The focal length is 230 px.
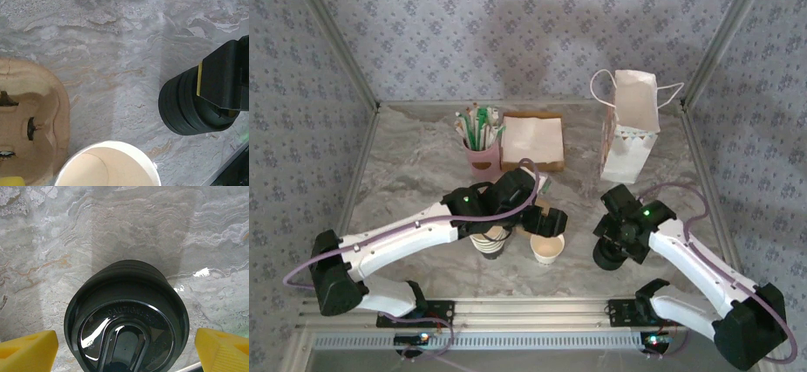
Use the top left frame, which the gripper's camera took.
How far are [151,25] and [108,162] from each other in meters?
0.21

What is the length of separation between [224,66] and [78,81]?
17.4 cm

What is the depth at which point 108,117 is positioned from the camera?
11.88 inches

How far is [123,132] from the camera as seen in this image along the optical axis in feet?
1.00

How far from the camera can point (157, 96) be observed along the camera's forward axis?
0.33 meters

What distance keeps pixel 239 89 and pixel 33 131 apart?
189 mm

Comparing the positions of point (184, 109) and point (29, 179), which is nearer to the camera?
point (29, 179)

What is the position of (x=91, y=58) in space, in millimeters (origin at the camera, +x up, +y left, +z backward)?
(44, 42, -309)

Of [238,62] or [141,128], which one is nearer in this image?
[238,62]

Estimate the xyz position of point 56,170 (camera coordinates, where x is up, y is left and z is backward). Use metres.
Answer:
(-0.062, 0.054, -0.188)

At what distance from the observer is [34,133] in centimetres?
22.1

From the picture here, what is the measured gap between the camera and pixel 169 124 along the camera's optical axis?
0.32 metres

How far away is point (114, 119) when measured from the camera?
0.998 feet

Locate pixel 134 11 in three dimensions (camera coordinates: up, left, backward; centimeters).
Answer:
(11.9, -1.6, -34.8)

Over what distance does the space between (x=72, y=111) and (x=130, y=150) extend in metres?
0.12

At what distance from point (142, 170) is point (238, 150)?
0.788 feet

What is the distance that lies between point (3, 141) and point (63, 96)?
0.07 m

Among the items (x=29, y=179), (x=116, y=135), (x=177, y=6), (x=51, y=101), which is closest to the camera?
(x=29, y=179)

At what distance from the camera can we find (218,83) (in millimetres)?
203

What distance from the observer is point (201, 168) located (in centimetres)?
33.9

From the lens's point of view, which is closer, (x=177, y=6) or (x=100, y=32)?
(x=100, y=32)

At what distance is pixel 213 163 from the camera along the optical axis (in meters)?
0.35

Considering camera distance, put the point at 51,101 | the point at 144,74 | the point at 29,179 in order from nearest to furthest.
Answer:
the point at 29,179, the point at 51,101, the point at 144,74
